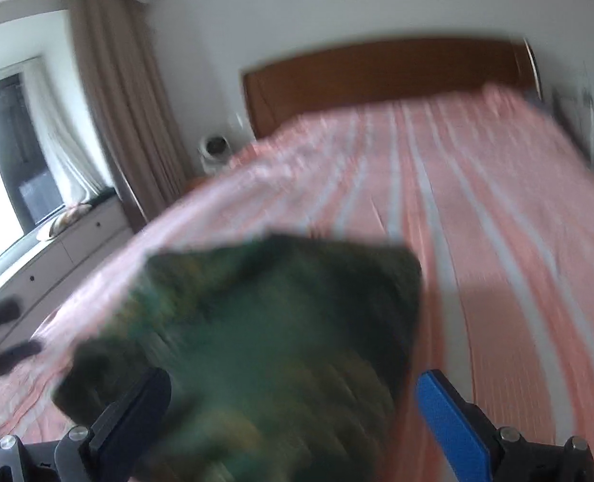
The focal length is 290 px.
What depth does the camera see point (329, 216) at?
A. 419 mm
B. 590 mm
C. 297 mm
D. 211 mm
B. 590 mm
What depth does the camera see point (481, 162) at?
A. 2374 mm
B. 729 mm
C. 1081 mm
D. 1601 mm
B. 729 mm
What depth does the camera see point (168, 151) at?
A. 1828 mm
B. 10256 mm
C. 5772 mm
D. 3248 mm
A. 1828 mm
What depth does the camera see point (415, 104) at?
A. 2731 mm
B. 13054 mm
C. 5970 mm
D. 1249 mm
D. 1249 mm
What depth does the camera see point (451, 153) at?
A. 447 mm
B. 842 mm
B. 842 mm
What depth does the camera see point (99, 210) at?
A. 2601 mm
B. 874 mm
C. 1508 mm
C. 1508 mm
